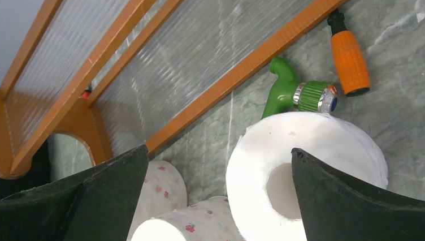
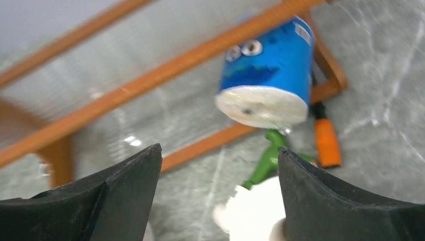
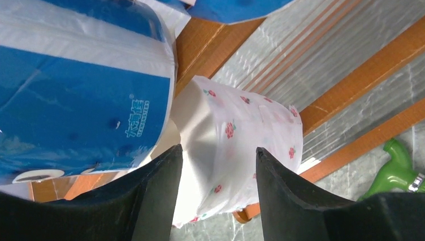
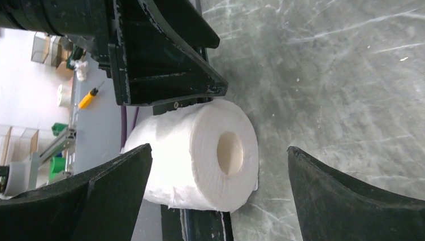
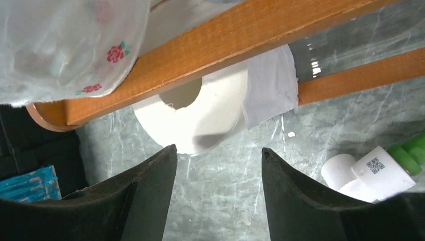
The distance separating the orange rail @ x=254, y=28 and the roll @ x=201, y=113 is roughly 73 mm.
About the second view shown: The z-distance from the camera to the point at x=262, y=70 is 248 mm.
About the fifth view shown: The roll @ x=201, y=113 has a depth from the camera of 155 mm.
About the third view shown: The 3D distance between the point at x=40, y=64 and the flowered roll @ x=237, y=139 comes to 106 mm.
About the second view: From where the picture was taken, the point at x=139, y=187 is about 116 mm away.
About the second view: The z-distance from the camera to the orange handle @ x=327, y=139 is 305 mm.
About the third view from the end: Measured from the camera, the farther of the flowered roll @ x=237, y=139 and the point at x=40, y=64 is the flowered roll @ x=237, y=139.
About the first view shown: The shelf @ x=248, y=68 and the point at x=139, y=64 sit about 239 mm from each other.
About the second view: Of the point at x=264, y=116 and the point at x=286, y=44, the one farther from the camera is the point at x=264, y=116.
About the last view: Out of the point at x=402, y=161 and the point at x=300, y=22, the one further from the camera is the point at x=402, y=161.
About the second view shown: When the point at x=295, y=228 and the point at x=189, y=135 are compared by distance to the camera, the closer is the point at x=295, y=228.
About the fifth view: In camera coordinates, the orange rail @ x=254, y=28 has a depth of 92 mm.
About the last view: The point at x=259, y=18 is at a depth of 91 mm.
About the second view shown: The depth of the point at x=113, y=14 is 321 mm.
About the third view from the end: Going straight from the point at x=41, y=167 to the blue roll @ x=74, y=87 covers 39 mm.
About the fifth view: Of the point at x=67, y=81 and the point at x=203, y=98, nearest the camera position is the point at x=67, y=81.
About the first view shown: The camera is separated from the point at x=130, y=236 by 293 mm.
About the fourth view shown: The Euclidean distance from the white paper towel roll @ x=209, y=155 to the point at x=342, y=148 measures 116 mm.
